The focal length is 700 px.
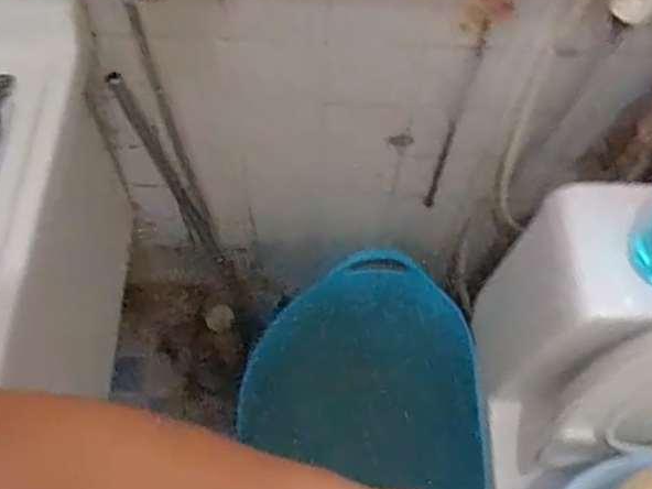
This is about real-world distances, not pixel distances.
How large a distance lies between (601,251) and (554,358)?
14.6 centimetres

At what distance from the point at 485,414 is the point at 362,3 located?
0.589 metres

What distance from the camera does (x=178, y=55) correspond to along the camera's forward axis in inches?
31.02

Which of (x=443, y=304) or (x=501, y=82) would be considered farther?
(x=443, y=304)

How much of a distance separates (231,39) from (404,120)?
0.267 meters

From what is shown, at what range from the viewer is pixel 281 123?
935 millimetres

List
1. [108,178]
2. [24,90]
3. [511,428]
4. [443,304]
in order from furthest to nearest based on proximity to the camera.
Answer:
[443,304]
[511,428]
[108,178]
[24,90]

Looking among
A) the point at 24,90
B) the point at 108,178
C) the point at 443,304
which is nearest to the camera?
the point at 24,90

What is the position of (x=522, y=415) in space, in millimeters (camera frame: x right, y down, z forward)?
(263, 229, 957)

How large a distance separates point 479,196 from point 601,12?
1.232 feet

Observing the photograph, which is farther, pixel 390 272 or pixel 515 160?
pixel 390 272

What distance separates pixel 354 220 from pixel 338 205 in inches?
2.11

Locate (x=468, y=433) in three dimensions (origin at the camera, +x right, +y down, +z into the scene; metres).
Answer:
(0.204, 0.270, 1.023)

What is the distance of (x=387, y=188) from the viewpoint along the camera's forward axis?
1059 mm

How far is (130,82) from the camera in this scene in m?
0.830

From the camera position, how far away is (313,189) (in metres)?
1.075

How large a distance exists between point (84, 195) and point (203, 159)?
9.73 inches

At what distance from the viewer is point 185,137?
37.55 inches

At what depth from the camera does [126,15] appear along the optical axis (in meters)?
0.717

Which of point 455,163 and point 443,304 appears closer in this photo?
point 455,163

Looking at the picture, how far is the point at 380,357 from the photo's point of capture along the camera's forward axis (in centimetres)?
111.5

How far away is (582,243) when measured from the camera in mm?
795

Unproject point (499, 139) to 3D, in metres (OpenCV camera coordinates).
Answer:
(0.233, -0.142, 0.946)
